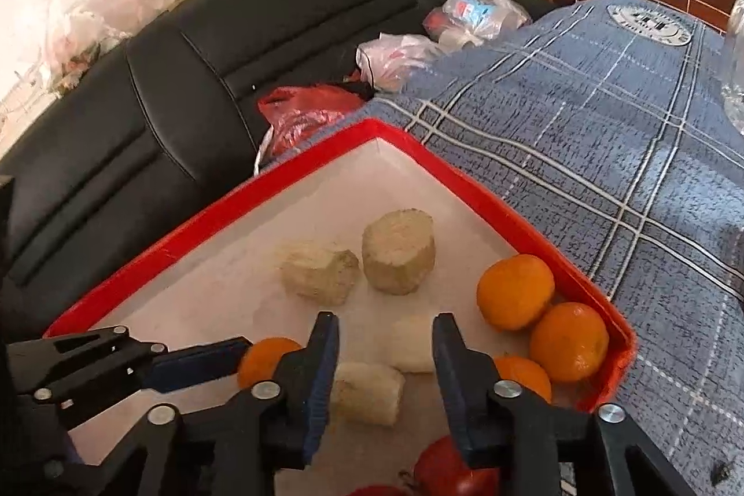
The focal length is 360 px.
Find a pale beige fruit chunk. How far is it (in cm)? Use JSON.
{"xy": [397, 252], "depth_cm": 15.8}
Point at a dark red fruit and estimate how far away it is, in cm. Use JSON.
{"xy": [442, 474], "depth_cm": 10.3}
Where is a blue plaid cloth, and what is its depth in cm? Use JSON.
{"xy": [599, 129], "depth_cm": 19.1}
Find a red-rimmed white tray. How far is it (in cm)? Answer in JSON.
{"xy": [207, 283], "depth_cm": 19.7}
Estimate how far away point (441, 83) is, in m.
0.277
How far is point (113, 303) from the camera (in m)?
0.182
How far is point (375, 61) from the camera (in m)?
0.744
